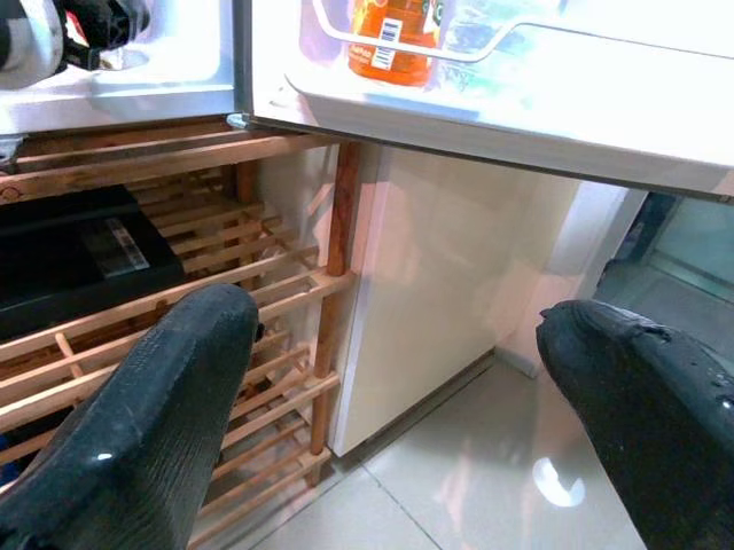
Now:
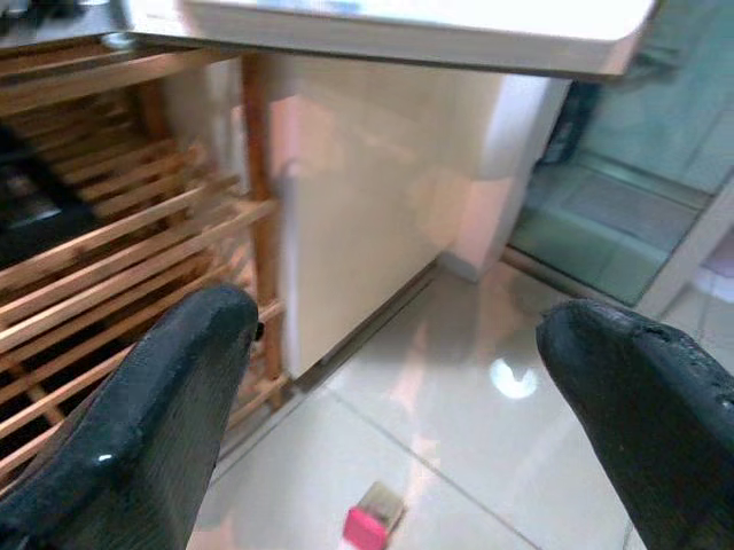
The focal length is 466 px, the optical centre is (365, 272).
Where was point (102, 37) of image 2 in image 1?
[228, 116]
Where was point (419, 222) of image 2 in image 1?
[482, 310]
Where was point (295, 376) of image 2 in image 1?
[338, 453]
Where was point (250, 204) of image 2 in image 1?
[325, 278]
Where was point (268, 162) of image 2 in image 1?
[350, 238]
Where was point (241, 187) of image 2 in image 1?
[318, 259]
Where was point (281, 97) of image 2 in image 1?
[373, 182]
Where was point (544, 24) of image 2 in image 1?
[661, 145]
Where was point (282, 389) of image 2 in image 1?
[323, 465]
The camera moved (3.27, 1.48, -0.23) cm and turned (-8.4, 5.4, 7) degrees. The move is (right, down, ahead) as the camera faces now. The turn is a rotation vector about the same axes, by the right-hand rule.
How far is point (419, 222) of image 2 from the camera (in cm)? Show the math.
In image 1: (482, 310)
Lens distortion: small
Corrected for the turn = (482, 310) rotated by (8.4, -5.4, -7) degrees = (436, 230)
Shift in x = 436 − 419 = 17 px
Pixels from centre = 436 − 365 = 71 px
Depth = (focal length × move right − pixels from centre × move ahead) ÷ shift = (466 × 3.27 − 71 × (-0.23)) ÷ 17 = (1523.82 − (-16.33)) ÷ 17 = 1540.15 ÷ 17 = 90.6 cm
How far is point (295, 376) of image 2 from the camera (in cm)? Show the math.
In image 1: (338, 453)
Lens distortion: small
Corrected for the turn = (338, 453) rotated by (8.4, -5.4, -7) degrees = (313, 384)
Shift in x = 313 − 295 = 18 px
Pixels from centre = 313 − 365 = -52 px
Depth = (focal length × move right − pixels from centre × move ahead) ÷ shift = (466 × 3.27 − (-52) × (-0.23)) ÷ 18 = (1523.82 − 11.96) ÷ 18 = 1511.86 ÷ 18 = 84.0 cm
